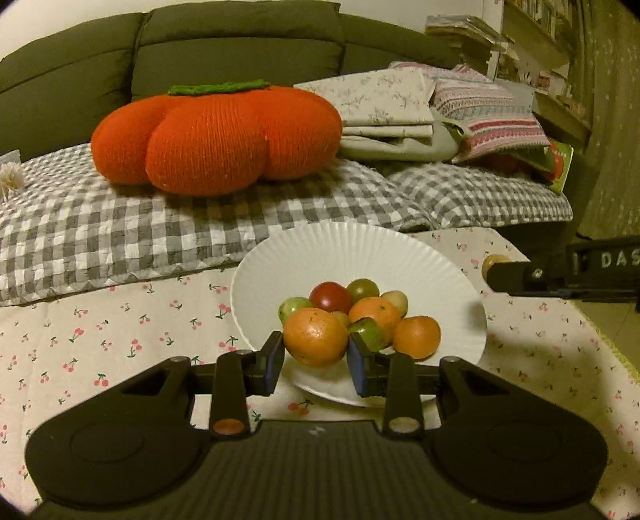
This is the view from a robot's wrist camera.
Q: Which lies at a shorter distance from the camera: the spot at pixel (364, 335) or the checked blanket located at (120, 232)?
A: spot at pixel (364, 335)
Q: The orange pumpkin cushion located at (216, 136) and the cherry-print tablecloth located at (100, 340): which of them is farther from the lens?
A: orange pumpkin cushion
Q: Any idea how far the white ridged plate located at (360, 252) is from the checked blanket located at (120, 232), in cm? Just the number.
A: 25.5
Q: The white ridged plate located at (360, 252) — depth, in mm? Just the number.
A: 307
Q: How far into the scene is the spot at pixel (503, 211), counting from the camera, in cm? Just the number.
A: 46.7
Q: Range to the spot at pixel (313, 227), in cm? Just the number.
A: 31.4
